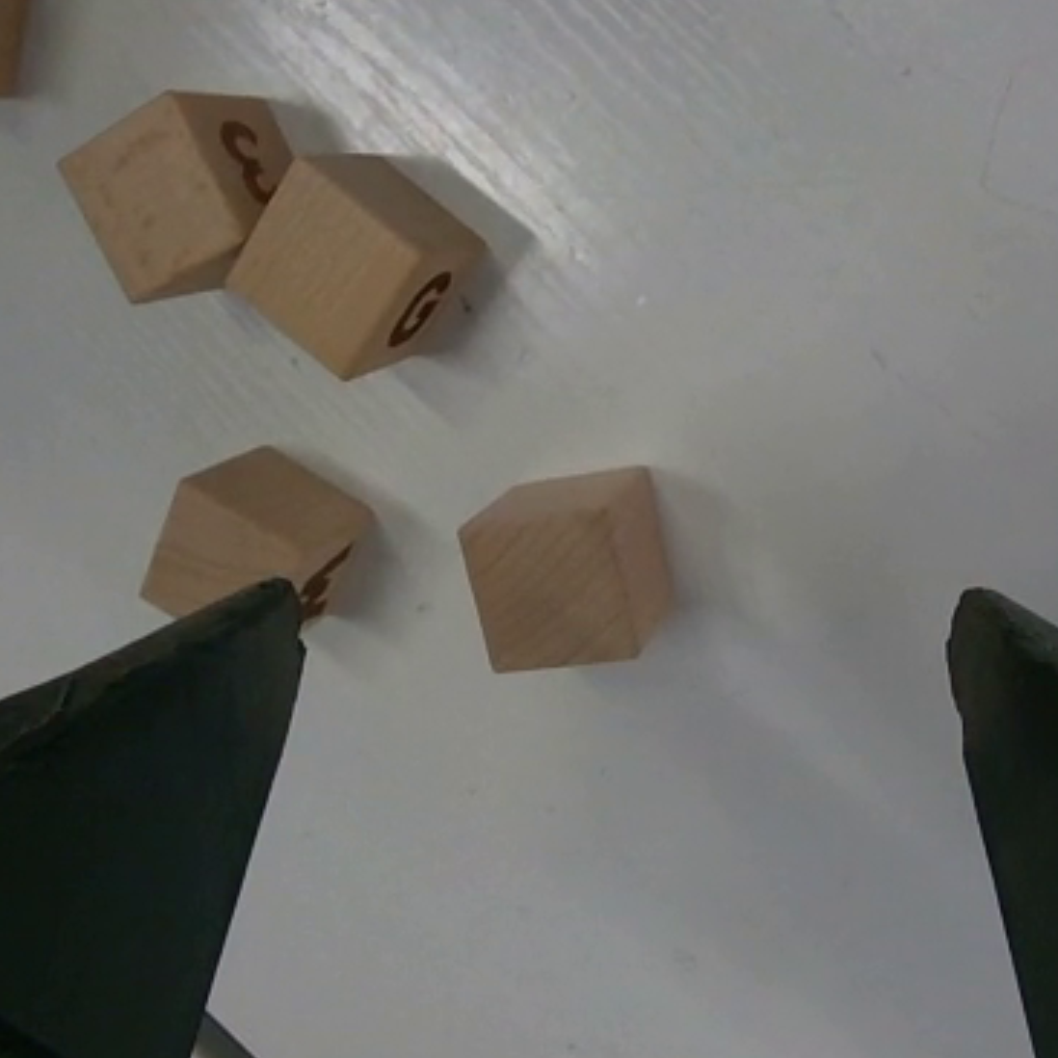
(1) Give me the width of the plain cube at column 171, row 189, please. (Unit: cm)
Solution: 4.1
